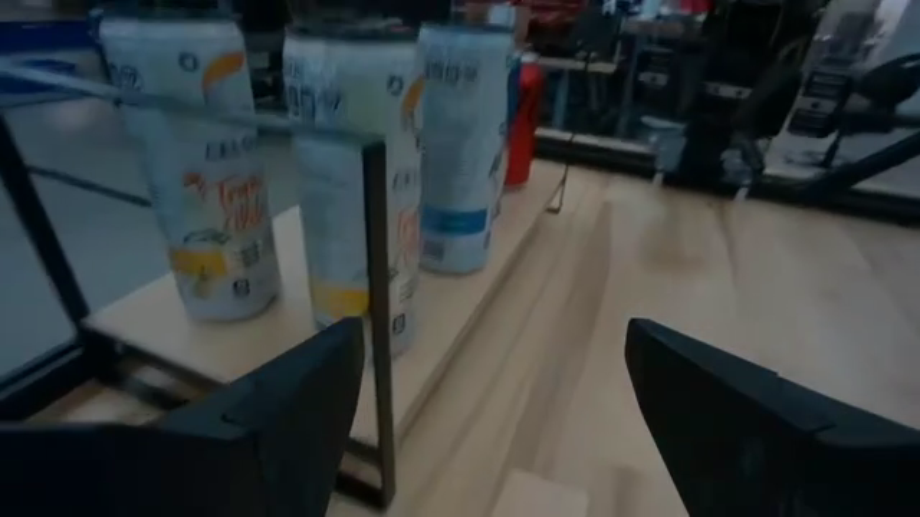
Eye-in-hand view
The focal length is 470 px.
Looking at this frame, how far are the fingertips from the can seen at (177, 55) (cm)? Number only.
Answer: 18.2
